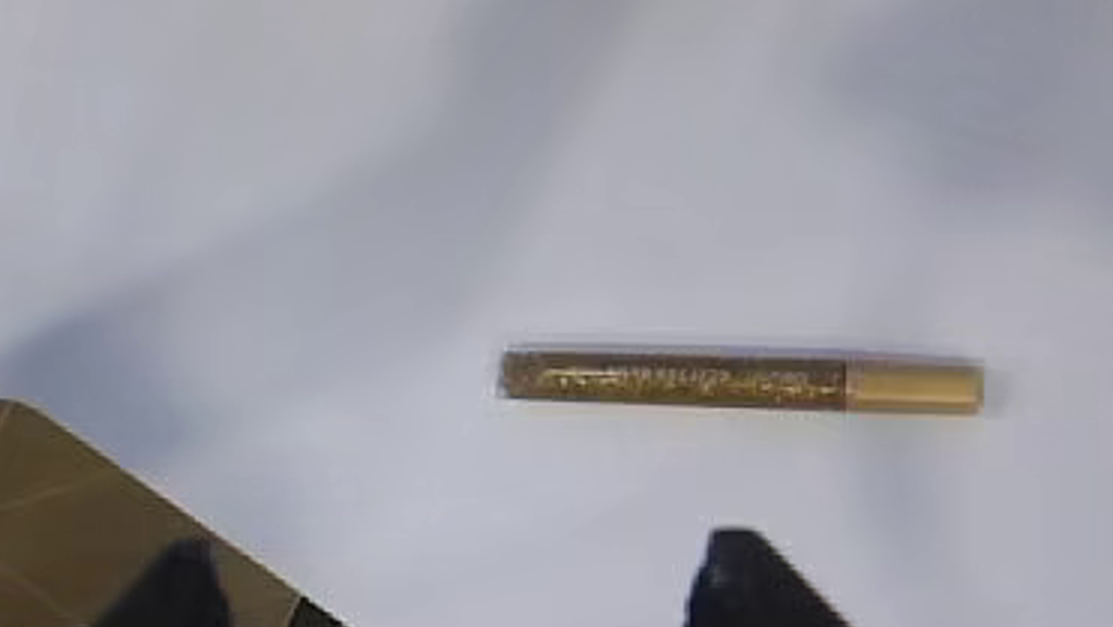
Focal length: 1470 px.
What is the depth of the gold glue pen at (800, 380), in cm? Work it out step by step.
True size: about 13.1 cm
Endpoints: (499, 371), (985, 387)
Size in the image = sqrt((985 - 499)^2 + (387 - 371)^2) = 486 px
Depth = focal length * true size / size in the image = 1470 * 13.1 / 486 = 39.6 cm
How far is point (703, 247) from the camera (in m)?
0.415
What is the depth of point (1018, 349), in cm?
38.1
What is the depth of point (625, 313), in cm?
42.1
